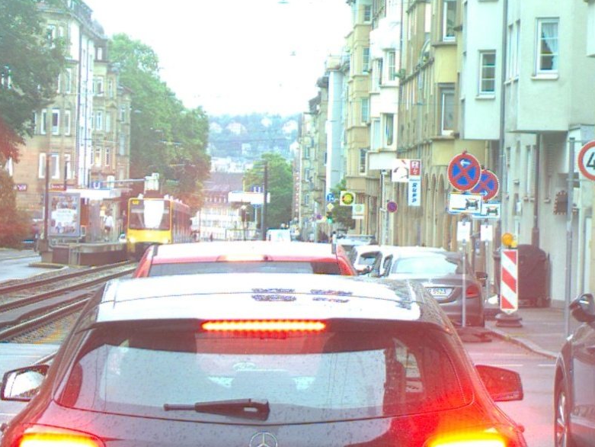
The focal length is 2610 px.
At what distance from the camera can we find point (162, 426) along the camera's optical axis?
7.59 metres

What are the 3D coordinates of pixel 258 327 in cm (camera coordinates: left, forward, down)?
(11, 768, 30)

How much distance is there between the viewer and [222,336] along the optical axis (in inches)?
303

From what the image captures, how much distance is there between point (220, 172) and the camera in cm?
763

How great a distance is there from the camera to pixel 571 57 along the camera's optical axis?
194 feet

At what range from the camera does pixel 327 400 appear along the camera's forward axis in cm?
751

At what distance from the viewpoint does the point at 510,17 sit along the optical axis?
72587mm

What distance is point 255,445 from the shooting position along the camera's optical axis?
7.57 m

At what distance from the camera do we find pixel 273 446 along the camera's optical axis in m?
7.57

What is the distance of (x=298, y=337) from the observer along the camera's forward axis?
778 cm
